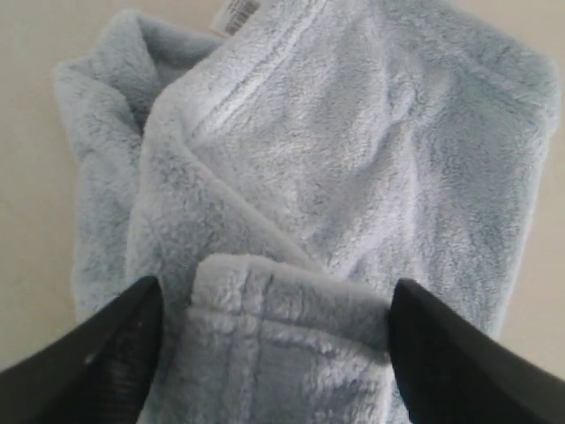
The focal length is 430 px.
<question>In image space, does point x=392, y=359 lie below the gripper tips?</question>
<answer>yes</answer>
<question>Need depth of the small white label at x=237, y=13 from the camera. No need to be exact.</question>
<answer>21 centimeters</answer>
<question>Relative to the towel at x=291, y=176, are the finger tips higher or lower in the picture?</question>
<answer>lower</answer>
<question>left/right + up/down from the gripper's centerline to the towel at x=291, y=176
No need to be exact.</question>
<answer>1 centimeter right and 1 centimeter up</answer>
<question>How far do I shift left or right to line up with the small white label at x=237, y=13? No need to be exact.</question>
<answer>2 centimeters left</answer>
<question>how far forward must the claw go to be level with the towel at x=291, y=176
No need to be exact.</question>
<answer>9 centimeters</answer>
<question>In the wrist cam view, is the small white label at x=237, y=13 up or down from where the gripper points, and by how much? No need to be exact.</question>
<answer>8 centimeters up</answer>
